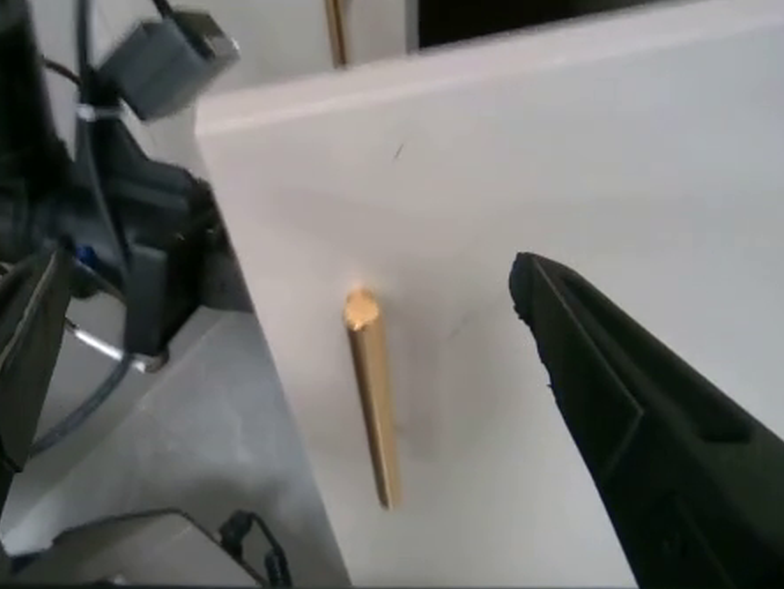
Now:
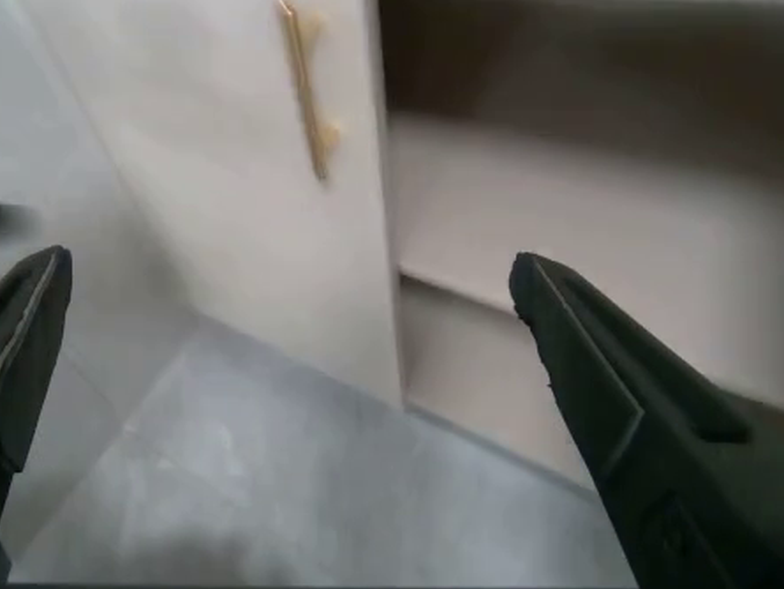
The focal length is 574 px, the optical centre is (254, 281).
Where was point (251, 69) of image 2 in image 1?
[286, 24]
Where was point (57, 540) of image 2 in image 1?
[60, 511]
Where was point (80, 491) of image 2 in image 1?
[87, 465]
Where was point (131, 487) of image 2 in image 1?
[138, 465]
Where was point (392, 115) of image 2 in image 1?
hidden
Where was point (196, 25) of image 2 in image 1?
out of view
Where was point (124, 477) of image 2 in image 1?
[132, 454]
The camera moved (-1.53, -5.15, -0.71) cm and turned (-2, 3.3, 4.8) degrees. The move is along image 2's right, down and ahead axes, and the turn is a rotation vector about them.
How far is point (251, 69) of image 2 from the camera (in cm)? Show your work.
In image 1: (286, 24)
Lens distortion: small
Corrected for the turn = (286, 24) rotated by (2, -3.3, -4.8) degrees = (230, -1)
Disparity in y = -1 - 69 = -70 px
Pixels from centre = -1 - 281 = -282 px
Depth = (focal length * move down - pixels from centre * move ahead) / disparity = (574 * (-5.15) - (-282) * (-0.71)) / (-70) = (-2956.1 - 200.22) / (-70) = -3156.32 / (-70) = 45.1 cm
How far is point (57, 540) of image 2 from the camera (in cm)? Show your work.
In image 1: (60, 511)
Lens distortion: small
Corrected for the turn = (60, 511) rotated by (2, -3.3, -4.8) degrees = (45, 509)
Disparity in y = 509 - 540 = -31 px
Pixels from centre = 509 - 281 = 228 px
Depth = (focal length * move down - pixels from centre * move ahead) / disparity = (574 * (-5.15) - 228 * (-0.71)) / (-31) = (-2956.1 - (-161.88)) / (-31) = -2794.22 / (-31) = 90.1 cm
